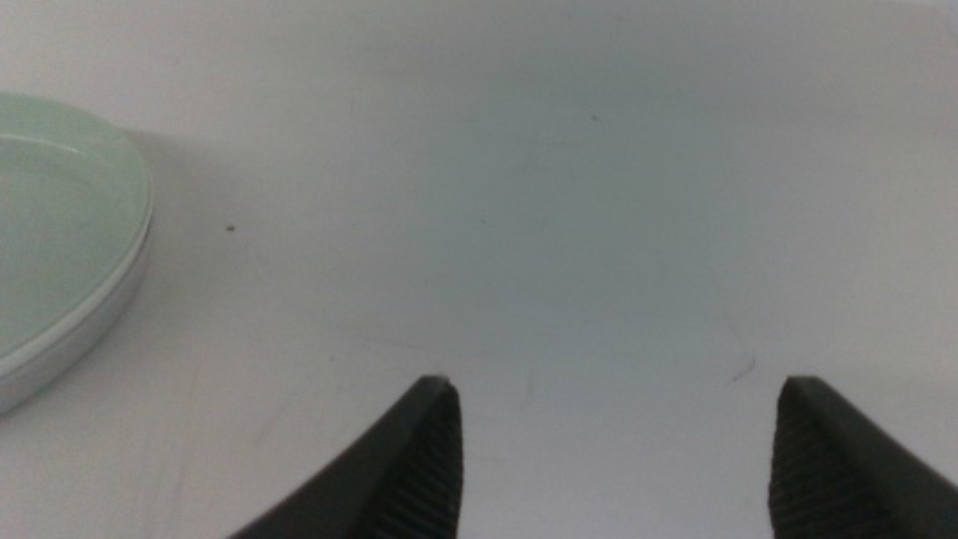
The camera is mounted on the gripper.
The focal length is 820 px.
### How far should the end effector advance along its axis to be level with the bowl @ (x=55, y=231)?
a. 19.0 cm
b. 40.9 cm
c. 88.0 cm
d. 189.4 cm
a

### For alignment with the bowl @ (x=55, y=231), would you move the gripper left or right?
a. left
b. right
a

